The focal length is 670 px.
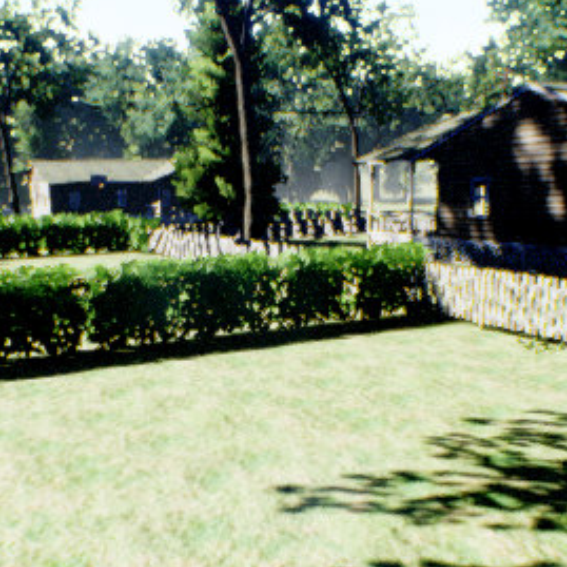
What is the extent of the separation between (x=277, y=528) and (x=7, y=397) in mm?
6437

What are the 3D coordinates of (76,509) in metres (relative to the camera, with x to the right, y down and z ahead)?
(-2.25, 2.45, 6.87)

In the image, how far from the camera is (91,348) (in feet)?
47.7

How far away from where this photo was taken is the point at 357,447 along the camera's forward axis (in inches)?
343

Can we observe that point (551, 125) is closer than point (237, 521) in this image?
No

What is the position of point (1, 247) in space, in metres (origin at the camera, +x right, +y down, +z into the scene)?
(-15.50, -1.81, 36.42)

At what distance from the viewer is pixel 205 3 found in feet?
137

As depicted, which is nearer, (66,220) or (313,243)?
(66,220)

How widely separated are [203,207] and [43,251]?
32.0 feet

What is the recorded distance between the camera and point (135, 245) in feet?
126

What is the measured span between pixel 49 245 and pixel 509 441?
32.9 m

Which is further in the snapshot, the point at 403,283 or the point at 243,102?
the point at 243,102

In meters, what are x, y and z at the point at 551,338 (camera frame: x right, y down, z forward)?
(5.65, 1.27, 14.86)

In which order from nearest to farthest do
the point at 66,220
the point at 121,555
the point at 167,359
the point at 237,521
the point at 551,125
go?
the point at 121,555 → the point at 237,521 → the point at 167,359 → the point at 551,125 → the point at 66,220

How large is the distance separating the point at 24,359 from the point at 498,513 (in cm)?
1021

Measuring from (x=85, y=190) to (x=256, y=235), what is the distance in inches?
1820

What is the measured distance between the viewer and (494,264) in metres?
28.6

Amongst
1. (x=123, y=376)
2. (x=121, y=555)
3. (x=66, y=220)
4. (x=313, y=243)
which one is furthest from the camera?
(x=313, y=243)

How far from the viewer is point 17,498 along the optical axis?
7.11 meters

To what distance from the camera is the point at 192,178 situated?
41.4 m

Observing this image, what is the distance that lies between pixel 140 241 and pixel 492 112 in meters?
19.0

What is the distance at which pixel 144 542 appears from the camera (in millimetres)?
6174

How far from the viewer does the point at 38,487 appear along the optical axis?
739 centimetres
